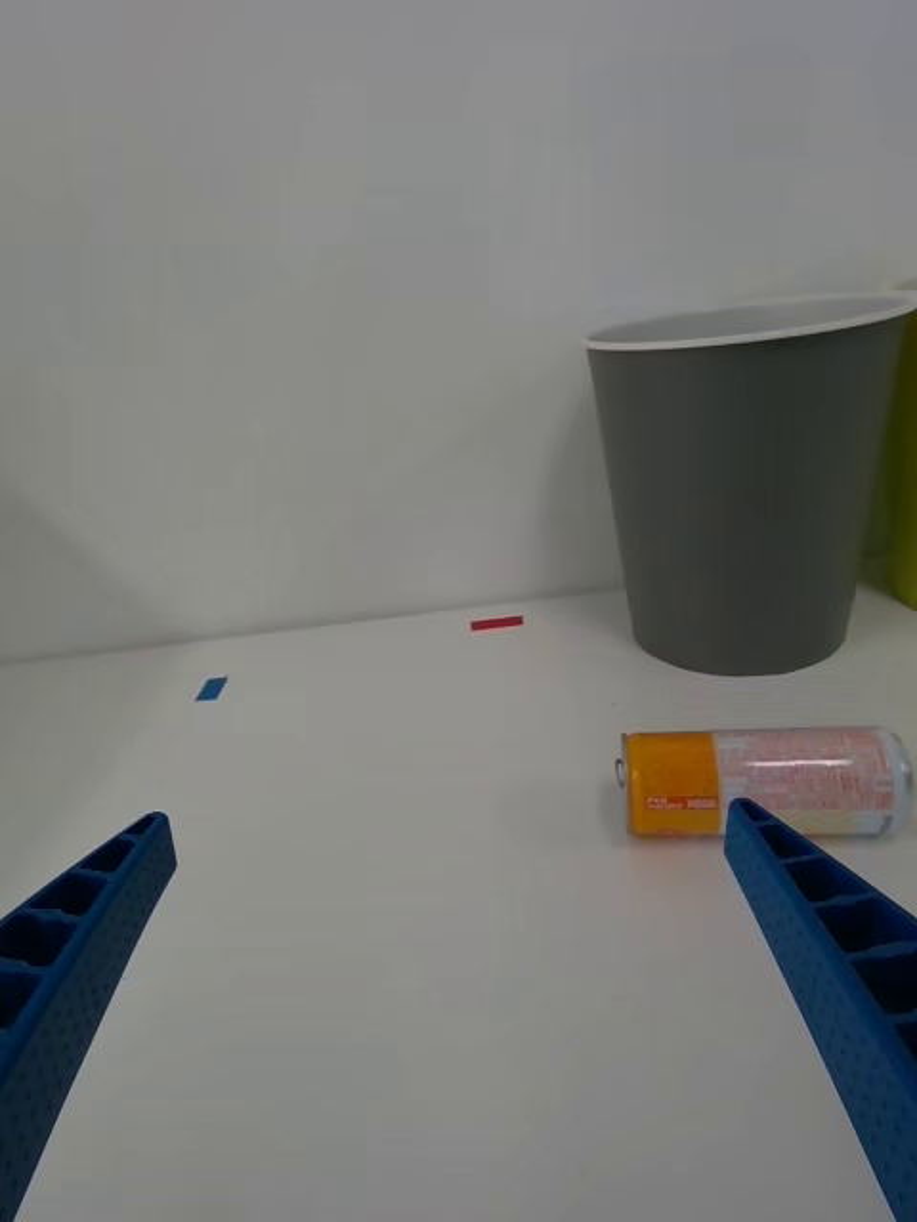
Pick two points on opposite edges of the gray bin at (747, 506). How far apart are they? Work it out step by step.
Actual size ≈ 16.9 cm
Opposite edges: (612, 509), (875, 475)
Size in pixels = √((875 − 612)² + (509 − 475)²) = 265 px
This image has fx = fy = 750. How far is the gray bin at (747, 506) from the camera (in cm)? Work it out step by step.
Distance from the camera = focal length × actual size / size in pixels = 750 × 16.9 / 265 = 47.8 cm
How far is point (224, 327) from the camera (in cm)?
59.6
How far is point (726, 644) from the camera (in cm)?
51.4
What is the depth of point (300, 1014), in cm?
33.1
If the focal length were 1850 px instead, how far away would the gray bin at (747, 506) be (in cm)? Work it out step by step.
Distance from the camera = focal length × actual size / size in pixels = 1850 × 16.9 / 265 = 118.0 cm
